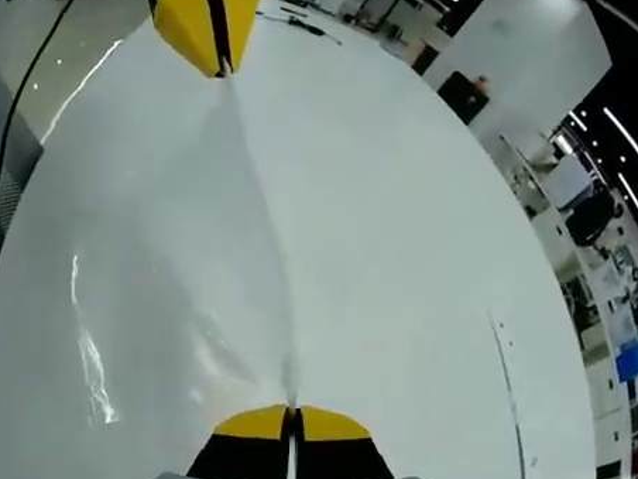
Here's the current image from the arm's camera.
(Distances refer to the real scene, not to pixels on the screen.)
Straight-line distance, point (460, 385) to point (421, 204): 11.2 in.
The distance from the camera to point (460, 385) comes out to 11.4 in.
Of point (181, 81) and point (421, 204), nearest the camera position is point (181, 81).
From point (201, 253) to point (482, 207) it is 25.3 in.
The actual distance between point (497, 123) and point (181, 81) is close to 87.1 in.
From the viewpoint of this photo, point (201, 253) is 9.0 in away.
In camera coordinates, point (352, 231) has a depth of 13.3 in.
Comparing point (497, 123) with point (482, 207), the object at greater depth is point (497, 123).
